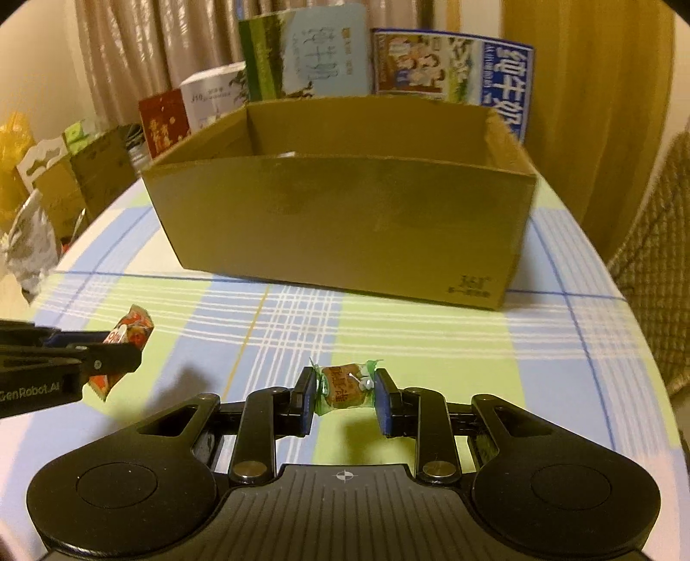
Let me know the depth of pixel column 185, row 300. (in millimeters)
About 306mm
Let me know the depth of pixel column 400, row 223. (in millimeters)
About 225mm
Let me know the depth of pixel column 376, row 93. (in millimeters)
About 480mm
Let me know the depth of pixel column 581, row 89. (in millimeters)
About 436mm
